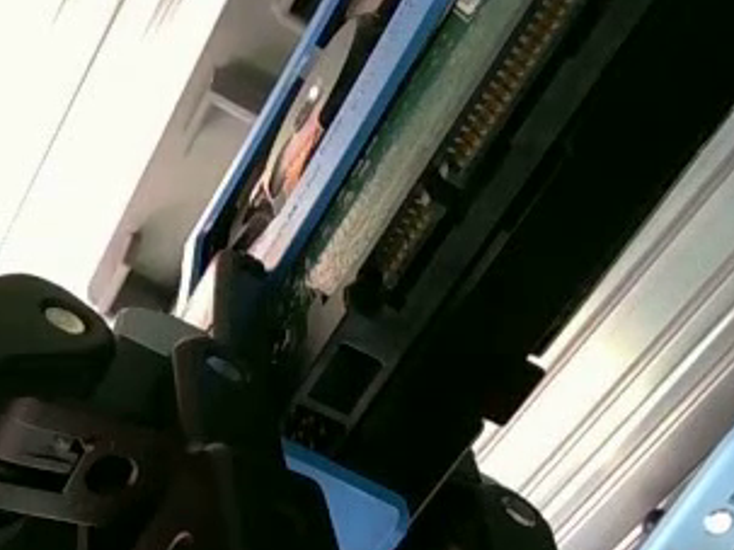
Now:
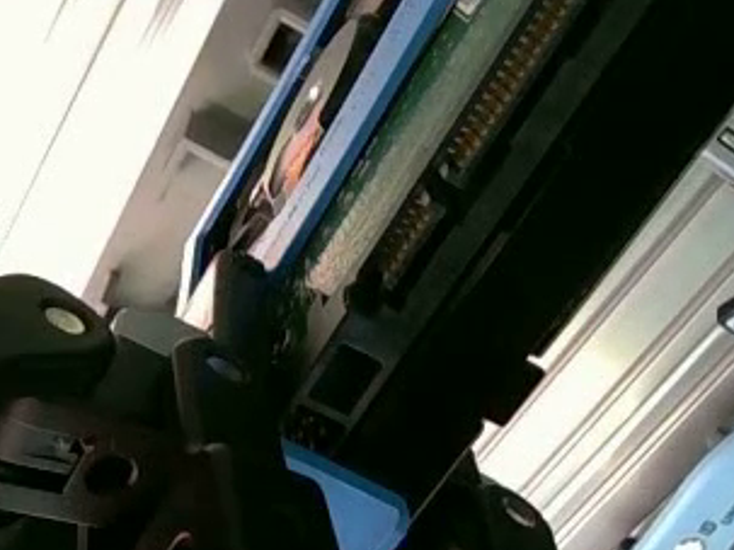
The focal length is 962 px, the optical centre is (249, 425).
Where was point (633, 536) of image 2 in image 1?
[660, 508]
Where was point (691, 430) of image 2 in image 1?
[723, 395]
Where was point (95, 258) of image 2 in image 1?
[112, 229]
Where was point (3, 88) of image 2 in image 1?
[23, 44]
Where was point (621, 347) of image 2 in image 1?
[650, 314]
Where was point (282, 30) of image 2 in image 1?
out of view
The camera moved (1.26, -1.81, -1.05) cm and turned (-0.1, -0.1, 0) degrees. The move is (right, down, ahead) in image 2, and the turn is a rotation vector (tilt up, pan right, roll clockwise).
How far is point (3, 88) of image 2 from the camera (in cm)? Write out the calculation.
Same point in image 1: (23, 44)
Lens distortion: small
Corrected for the turn = (23, 44) rotated by (0.1, 0.1, 0) degrees = (25, 42)
Parallax in y = 42 - 88 = -46 px
Pixels from centre = 42 - 425 = -383 px
Depth = (focal length * move down - pixels from centre * move ahead) / parallax = (962 * (-1.81) - (-383) * (-1.05)) / (-46) = (-1741.22 - 402.15) / (-46) = -2143.37 / (-46) = 46.6 cm
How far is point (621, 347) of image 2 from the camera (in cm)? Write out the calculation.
Same point in image 1: (650, 314)
Lens distortion: small
Corrected for the turn = (650, 314) rotated by (0.1, 0.1, 0) degrees = (652, 312)
Parallax in y = 312 - 347 = -35 px
Pixels from centre = 312 - 425 = -113 px
Depth = (focal length * move down - pixels from centre * move ahead) / parallax = (962 * (-1.81) - (-113) * (-1.05)) / (-35) = (-1741.22 - 118.65) / (-35) = -1859.87 / (-35) = 53.1 cm
